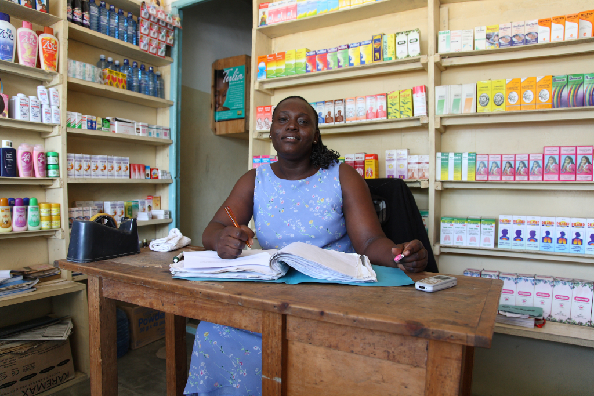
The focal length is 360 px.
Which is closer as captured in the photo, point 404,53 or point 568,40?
point 568,40

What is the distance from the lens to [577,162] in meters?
2.24

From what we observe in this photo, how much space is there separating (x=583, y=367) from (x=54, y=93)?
409cm

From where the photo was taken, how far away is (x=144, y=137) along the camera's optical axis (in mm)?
3275

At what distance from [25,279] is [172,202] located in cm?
138

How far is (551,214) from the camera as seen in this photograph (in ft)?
8.23

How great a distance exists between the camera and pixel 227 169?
184 inches

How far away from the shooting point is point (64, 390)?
8.05 ft

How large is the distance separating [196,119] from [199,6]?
4.31ft

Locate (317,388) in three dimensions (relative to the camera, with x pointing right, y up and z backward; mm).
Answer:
(51, -486, -926)

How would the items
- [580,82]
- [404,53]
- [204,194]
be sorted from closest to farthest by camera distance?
[580,82], [404,53], [204,194]

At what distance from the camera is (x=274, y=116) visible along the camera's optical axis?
176 cm

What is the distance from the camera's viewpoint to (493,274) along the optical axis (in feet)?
7.92

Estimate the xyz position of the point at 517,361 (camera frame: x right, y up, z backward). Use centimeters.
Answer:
(153, -114, -254)

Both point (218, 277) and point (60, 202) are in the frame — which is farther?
point (60, 202)

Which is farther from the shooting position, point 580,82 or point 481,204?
point 481,204

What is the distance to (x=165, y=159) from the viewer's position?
12.0ft

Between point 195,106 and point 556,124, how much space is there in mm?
3432

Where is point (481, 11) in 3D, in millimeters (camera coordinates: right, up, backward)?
(1356, 1370, -2670)

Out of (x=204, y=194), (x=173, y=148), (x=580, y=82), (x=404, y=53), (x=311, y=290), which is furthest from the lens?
(x=204, y=194)

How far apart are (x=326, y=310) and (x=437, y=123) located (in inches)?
81.2

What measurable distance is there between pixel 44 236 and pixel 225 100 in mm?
2303

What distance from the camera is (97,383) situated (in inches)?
53.9
